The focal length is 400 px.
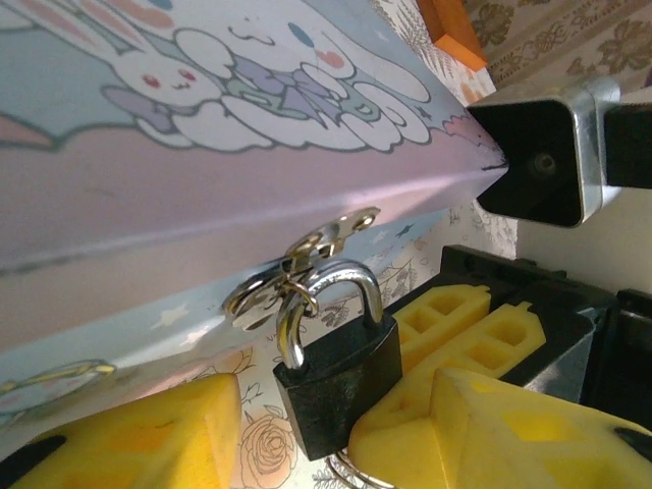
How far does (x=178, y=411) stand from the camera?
0.238ft

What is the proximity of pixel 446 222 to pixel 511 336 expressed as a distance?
217mm

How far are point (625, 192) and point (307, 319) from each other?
0.433 feet

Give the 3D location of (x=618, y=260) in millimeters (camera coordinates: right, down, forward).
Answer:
(97, 5, 132)

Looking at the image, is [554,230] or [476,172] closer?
[476,172]

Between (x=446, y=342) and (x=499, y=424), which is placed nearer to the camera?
(x=499, y=424)

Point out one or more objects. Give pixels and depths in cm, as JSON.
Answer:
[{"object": "padlock", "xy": [339, 387], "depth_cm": 9.1}]

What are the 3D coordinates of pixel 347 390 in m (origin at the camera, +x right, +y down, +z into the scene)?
(0.004, 0.034, 0.092)

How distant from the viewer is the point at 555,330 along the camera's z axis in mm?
108

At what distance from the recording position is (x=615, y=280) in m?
0.13

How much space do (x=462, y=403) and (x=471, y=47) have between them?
1.753 feet

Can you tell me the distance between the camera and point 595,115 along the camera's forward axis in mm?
106

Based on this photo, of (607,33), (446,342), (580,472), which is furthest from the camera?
(607,33)

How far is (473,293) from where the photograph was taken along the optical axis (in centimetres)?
13.3

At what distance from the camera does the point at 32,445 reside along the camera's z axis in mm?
62

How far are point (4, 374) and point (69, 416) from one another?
0.04 meters

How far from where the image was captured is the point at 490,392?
77 millimetres

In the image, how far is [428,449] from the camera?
9.4 centimetres
